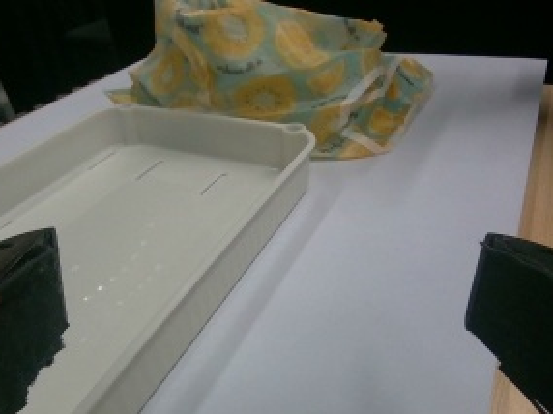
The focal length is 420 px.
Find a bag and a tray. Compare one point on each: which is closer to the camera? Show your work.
Bag: pixel (281, 59), depth ≈ 31.3 cm
Tray: pixel (242, 223), depth ≈ 22.6 cm
Compare the depths: 22.6 < 31.3
Closer to the camera: tray
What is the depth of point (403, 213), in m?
0.28
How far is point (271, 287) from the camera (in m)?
0.24
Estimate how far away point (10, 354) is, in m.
0.07
